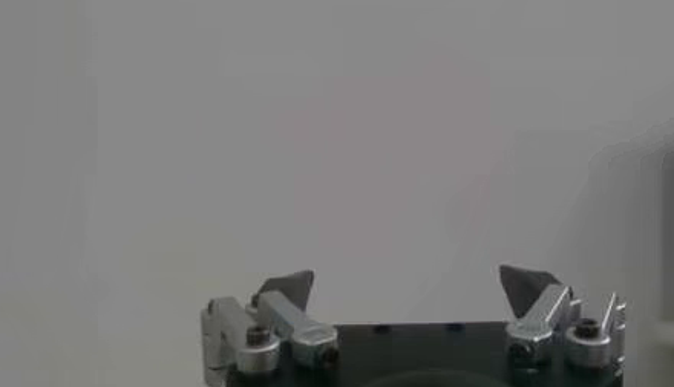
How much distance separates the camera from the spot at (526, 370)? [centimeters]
15.0 centimeters.
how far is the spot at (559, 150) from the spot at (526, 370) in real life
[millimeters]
496 millimeters.
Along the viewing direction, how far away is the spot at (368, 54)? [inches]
22.7 inches.
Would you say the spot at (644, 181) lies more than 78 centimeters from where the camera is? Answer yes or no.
No.
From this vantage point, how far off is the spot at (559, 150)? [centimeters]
58.5 centimeters.
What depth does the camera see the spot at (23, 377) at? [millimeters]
513 millimeters.
